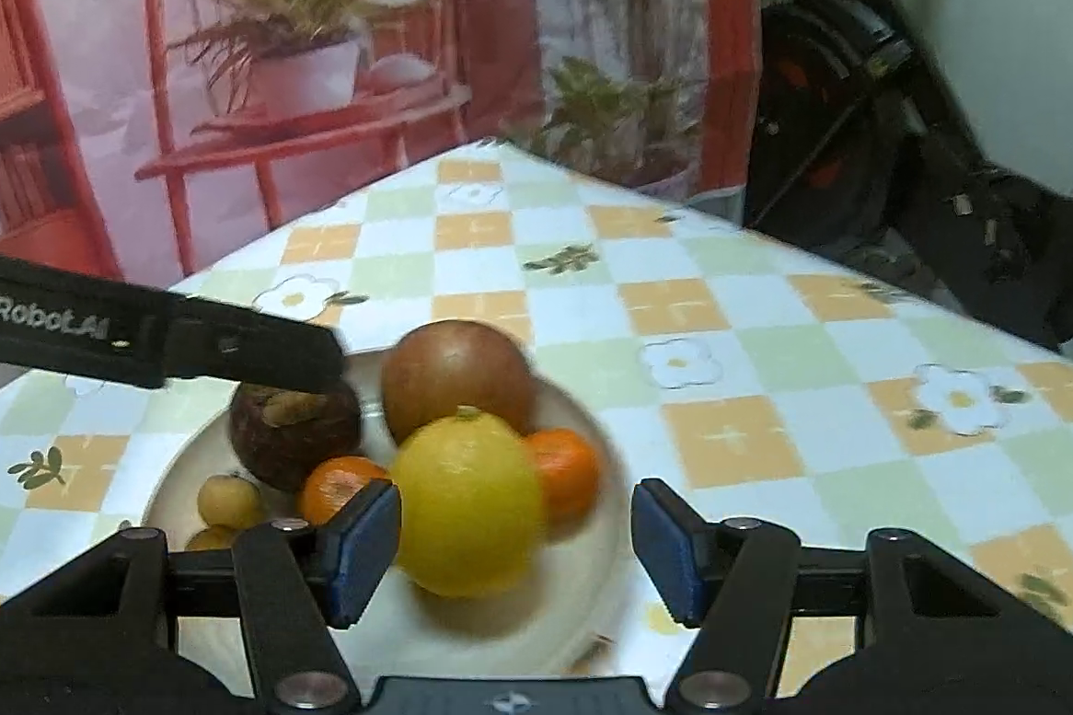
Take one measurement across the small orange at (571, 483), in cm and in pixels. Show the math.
Real size ≈ 3.6 cm
Edges: (554, 428), (581, 515)
Size in pixels = √((581 - 554)² + (515 - 428)²) = 91 px
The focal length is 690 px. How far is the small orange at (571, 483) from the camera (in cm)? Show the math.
Distance = focal length × real size / size in pixels = 690 × 3.6 / 91 = 27.3 cm
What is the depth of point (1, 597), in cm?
23.8
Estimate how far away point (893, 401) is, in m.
0.310
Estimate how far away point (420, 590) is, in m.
0.243
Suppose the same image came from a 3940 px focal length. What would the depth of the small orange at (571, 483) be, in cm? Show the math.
Distance = focal length × real size / size in pixels = 3940 × 3.6 / 91 = 155.9 cm
